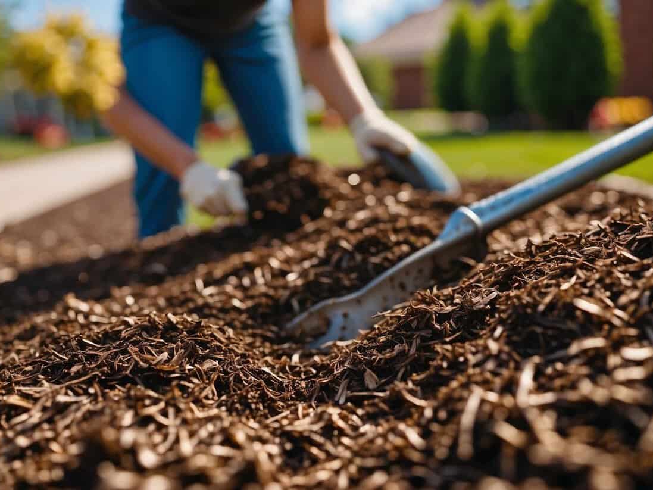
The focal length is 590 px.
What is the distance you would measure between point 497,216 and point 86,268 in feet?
6.65

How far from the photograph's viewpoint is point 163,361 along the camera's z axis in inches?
53.9

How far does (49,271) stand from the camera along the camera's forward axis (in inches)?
123

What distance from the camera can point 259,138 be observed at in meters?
3.48

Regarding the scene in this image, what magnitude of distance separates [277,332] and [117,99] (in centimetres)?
167

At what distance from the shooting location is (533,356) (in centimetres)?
116

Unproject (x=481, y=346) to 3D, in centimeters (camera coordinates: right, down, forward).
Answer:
(32, 21, 123)

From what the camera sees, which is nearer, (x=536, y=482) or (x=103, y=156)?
(x=536, y=482)

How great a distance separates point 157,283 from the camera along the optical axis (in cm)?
243

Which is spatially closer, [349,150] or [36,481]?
[36,481]

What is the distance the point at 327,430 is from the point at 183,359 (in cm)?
39

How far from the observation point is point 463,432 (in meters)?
1.00

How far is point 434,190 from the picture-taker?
2867 millimetres

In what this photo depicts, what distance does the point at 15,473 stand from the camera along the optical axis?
1047 mm

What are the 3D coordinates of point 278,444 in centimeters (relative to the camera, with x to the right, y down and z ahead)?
(-10, 41, 121)

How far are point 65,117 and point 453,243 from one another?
1083 inches

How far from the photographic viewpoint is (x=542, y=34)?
40.2 ft

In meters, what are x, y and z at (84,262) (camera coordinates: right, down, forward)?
(-1.28, 0.09, 3.12)

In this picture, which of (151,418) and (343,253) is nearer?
(151,418)

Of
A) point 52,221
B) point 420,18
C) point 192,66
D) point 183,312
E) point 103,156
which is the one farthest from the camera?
point 420,18

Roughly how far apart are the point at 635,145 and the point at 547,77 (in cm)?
1163

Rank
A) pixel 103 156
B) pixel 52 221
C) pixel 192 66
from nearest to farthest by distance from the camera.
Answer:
pixel 192 66 < pixel 52 221 < pixel 103 156

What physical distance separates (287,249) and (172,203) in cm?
131
